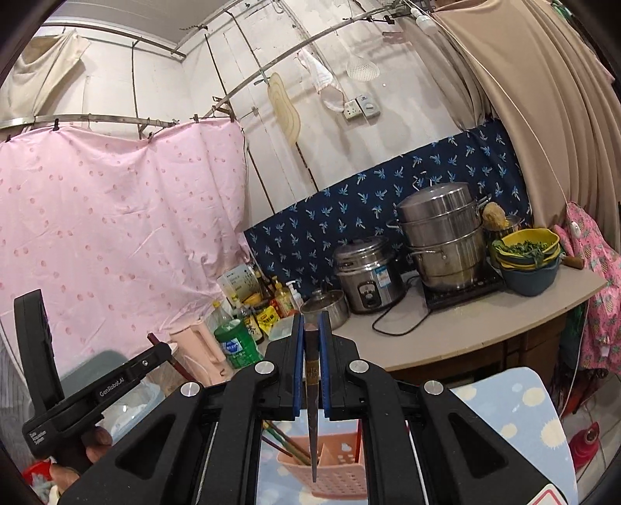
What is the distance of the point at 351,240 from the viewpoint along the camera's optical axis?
1.118 meters

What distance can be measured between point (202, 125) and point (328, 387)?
134.7 cm

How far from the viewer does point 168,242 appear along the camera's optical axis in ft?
2.819

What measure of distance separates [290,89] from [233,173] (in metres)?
0.573

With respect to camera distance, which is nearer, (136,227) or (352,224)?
(136,227)

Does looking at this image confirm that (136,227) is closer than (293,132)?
Yes

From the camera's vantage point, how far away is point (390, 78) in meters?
0.913

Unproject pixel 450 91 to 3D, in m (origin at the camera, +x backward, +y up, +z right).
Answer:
(-0.775, 0.790, 0.645)

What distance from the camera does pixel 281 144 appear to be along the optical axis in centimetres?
119.9

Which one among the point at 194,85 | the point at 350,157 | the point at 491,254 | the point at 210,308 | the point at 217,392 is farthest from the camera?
the point at 194,85

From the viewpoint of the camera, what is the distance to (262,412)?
62 millimetres

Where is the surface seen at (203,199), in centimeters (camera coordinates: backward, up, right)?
(-103.9, 29.3, -52.0)

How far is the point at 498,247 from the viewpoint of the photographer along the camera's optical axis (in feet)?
1.887

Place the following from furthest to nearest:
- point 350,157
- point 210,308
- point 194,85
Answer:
point 194,85 → point 350,157 → point 210,308

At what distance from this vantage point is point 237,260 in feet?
4.160

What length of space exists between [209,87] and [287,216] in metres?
1.086

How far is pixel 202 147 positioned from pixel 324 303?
3.156 feet

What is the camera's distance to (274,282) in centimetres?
113.9

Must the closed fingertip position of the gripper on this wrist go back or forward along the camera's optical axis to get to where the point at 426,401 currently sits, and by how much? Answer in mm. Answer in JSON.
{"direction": "back", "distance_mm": 73}

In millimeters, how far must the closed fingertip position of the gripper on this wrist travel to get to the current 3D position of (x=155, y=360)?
158

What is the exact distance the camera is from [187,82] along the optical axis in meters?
1.182

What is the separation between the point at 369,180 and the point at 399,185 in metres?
0.133

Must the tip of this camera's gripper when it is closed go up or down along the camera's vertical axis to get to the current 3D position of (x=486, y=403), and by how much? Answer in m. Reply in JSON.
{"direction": "down", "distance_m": 0.249}

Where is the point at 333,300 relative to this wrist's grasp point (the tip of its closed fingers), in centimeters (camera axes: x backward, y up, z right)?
(-77.4, -11.1, 8.1)

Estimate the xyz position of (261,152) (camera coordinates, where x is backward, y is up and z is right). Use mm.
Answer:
(-1247, 615, -286)

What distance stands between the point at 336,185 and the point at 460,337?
0.813m
